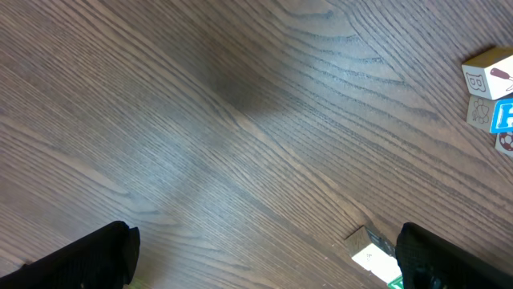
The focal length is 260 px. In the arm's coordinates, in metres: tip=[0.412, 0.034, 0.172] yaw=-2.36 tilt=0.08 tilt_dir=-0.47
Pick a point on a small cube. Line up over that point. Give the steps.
Small cube: pixel (489, 68)
Where the gripper would land: (261, 112)
Gap right in the image ~ 0.182 m
Gap up in the image ~ 0.049 m
Image right, in the arm's axes = (cos(yaw), sin(yaw)) = (cos(-2.36), sin(-2.36)) = (-0.710, -0.704)
Image up, in the arm's axes = (-sin(yaw), cos(yaw)) = (0.704, -0.710)
Move = gap right * image right + gap up * image up = 0.182 * (-0.710, -0.704) + 0.049 * (0.704, -0.710) = (-0.095, -0.163) m
New position = tip + move = (0.412, 0.034) + (-0.095, -0.163) = (0.317, -0.129) m
Length of the move = sqrt((-0.095)**2 + (-0.163)**2) = 0.189 m
Lined up already (within 0.02 m)? 0.189 >= 0.02, so no
